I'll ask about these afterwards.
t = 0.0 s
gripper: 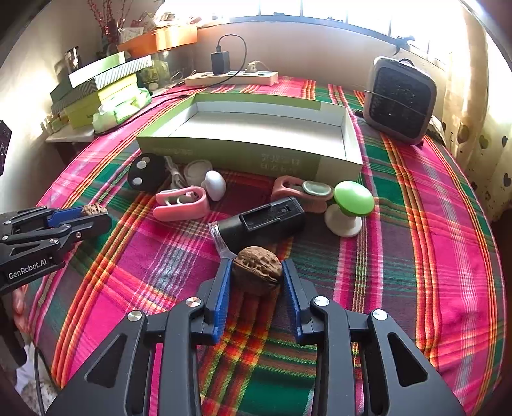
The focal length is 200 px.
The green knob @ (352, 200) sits 13 cm from the camera.
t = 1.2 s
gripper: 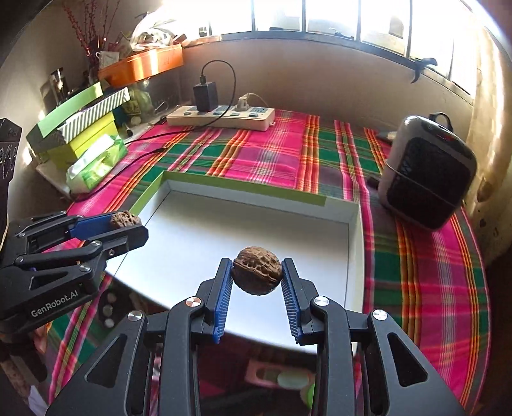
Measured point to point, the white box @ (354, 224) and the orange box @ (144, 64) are 56 cm apart.
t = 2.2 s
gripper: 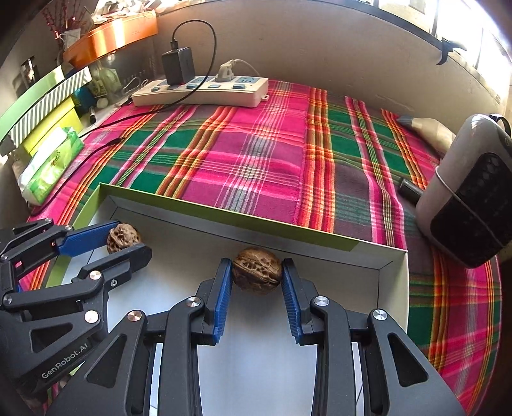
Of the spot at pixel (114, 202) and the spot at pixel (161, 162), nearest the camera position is the spot at pixel (114, 202).
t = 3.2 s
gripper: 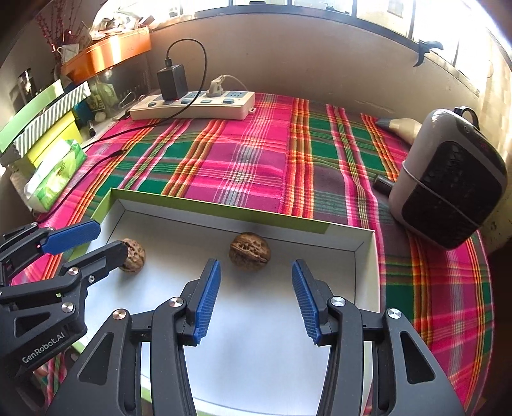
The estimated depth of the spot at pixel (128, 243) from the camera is 13 cm.
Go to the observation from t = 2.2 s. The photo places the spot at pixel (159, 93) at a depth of 26 cm.
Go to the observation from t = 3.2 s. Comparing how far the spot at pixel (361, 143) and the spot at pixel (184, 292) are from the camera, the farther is the spot at pixel (361, 143).
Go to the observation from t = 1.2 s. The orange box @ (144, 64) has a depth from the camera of 33 cm.
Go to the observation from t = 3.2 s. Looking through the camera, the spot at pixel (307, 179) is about 21 cm away.
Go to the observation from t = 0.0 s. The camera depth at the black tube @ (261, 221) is 13 cm.
